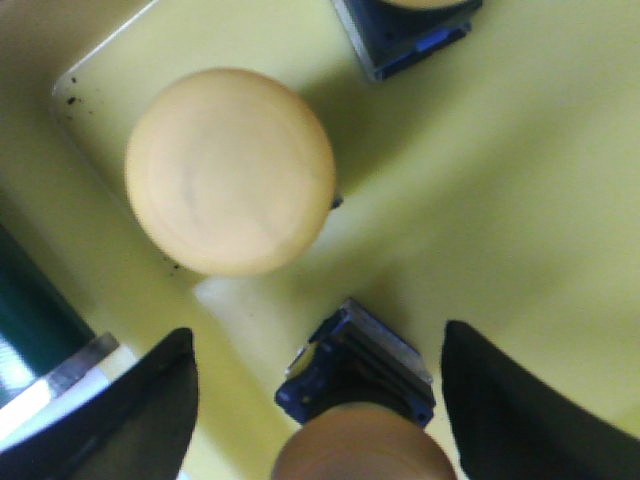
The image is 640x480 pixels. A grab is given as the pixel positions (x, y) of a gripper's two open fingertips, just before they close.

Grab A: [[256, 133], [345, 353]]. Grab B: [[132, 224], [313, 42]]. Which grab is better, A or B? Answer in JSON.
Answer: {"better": "B", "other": "finger_hits_object"}

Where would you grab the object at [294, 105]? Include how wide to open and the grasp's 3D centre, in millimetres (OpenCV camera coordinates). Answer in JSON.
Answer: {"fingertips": [[235, 38], [275, 296]], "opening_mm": 62, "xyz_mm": [-14, -13, 118]}

